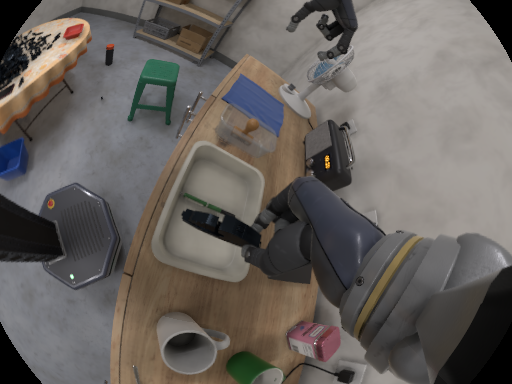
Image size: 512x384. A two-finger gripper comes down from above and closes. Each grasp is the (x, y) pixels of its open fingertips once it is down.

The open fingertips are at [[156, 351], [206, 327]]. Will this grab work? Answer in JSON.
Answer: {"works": true}

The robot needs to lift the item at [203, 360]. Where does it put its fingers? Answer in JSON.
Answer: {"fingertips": [[157, 351], [209, 333]]}

